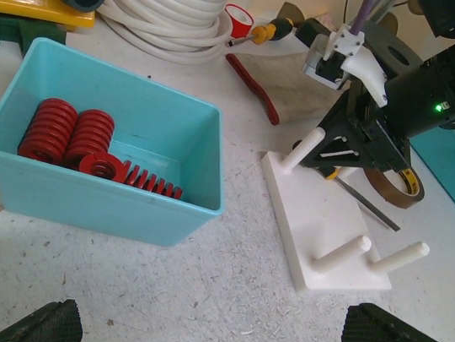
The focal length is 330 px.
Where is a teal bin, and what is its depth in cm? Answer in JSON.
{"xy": [168, 131], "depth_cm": 28.6}
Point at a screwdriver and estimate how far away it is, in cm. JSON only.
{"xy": [278, 29], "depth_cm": 54.3}
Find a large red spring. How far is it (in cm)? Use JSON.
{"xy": [44, 143], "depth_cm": 22.5}
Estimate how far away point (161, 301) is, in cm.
24.1
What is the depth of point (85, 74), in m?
0.242
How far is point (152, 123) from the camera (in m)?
0.279
